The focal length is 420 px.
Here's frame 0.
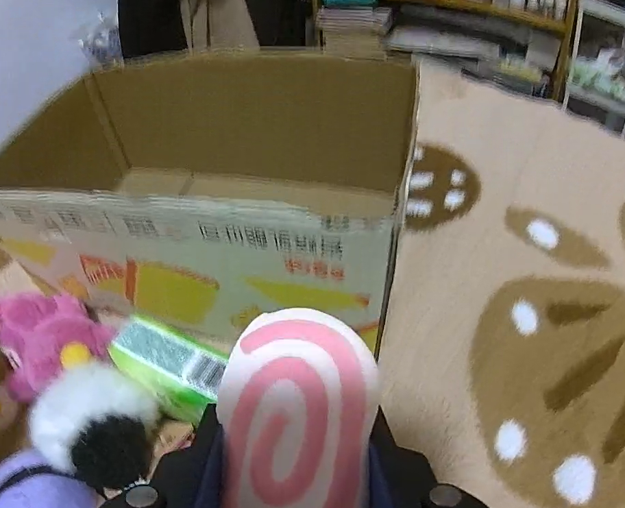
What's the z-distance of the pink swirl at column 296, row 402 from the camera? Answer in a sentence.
The camera is 0.106 meters from the pink swirl at column 296, row 402.

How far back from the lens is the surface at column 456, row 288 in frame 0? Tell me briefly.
About 0.253 meters from the camera.

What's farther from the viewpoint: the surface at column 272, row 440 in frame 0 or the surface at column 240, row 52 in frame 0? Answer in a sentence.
The surface at column 240, row 52 in frame 0 is the farther one.

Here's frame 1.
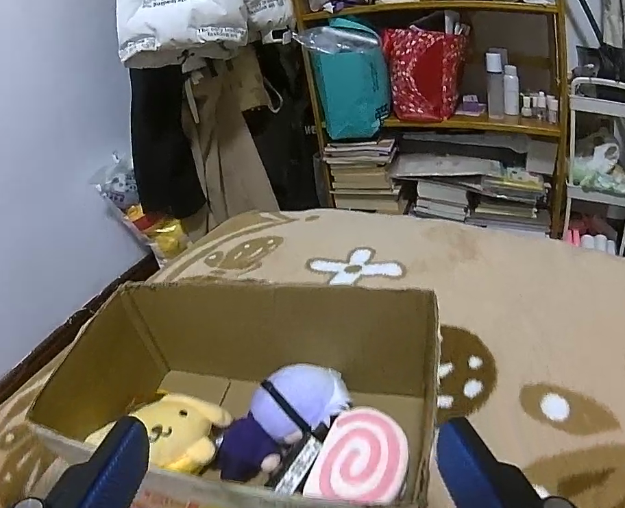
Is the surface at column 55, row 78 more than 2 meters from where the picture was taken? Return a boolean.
False

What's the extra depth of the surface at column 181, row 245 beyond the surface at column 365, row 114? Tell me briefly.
Something like 0.177 meters.

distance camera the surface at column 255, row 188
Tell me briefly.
1.232 meters or so.

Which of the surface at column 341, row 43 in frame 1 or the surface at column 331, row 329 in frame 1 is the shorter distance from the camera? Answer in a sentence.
The surface at column 331, row 329 in frame 1 is in front.

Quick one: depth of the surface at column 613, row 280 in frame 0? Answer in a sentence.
It's about 0.250 meters away.

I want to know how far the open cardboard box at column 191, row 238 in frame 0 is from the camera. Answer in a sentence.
I'd say 0.169 meters.

